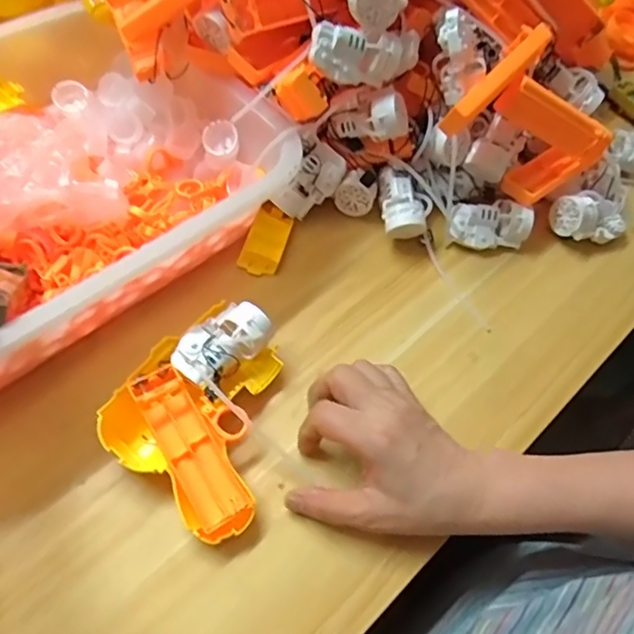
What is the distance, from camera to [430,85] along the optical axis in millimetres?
458

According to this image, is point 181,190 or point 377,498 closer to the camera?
point 377,498

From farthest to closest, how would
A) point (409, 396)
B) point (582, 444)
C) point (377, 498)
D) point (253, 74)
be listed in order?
point (582, 444) > point (253, 74) > point (409, 396) > point (377, 498)

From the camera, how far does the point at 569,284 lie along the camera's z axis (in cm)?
48.8

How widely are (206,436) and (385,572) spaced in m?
0.14

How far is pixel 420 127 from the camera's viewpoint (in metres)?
0.48

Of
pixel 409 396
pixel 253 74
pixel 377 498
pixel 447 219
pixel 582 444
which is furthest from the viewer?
pixel 582 444

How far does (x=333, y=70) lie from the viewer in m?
0.41

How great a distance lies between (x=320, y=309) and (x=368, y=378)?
10.4 cm

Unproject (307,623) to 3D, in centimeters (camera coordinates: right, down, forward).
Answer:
(-0.6, 18.8, 33.5)

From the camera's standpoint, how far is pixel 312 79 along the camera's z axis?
0.40 m

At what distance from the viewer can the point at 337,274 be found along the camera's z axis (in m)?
0.47

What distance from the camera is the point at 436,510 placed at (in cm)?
32.7

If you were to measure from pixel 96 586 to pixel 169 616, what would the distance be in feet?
0.16

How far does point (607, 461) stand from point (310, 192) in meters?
0.30

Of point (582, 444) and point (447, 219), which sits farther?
point (582, 444)

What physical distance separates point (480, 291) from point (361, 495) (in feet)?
0.71

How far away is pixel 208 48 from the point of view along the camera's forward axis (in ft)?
1.44

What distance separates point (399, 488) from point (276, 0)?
383mm

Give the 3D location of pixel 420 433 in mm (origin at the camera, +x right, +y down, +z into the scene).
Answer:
(65, 73, 344)

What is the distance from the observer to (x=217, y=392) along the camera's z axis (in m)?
0.37

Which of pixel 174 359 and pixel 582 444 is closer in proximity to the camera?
pixel 174 359

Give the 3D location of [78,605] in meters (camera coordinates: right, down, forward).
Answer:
(-0.142, 0.172, 0.325)
